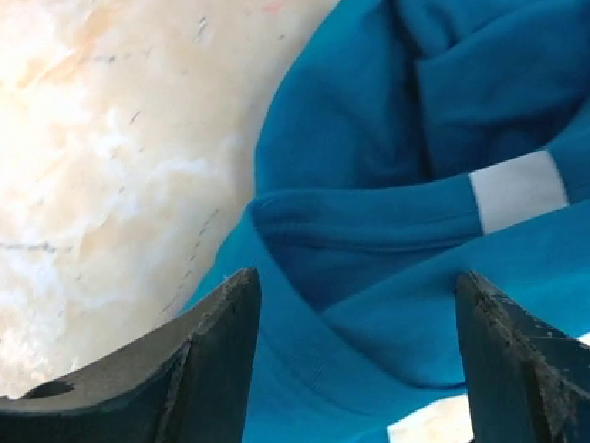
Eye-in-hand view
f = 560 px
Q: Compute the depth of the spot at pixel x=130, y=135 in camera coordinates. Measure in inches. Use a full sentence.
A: From where the picture was taken, the spot at pixel x=130, y=135 is about 9 in away.
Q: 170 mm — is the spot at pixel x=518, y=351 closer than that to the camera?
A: Yes
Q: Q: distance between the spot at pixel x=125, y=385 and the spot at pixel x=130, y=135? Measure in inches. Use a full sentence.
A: The distance of the spot at pixel x=125, y=385 from the spot at pixel x=130, y=135 is about 7 in.
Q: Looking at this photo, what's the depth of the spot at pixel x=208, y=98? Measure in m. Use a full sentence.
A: The spot at pixel x=208, y=98 is at a depth of 0.24 m.
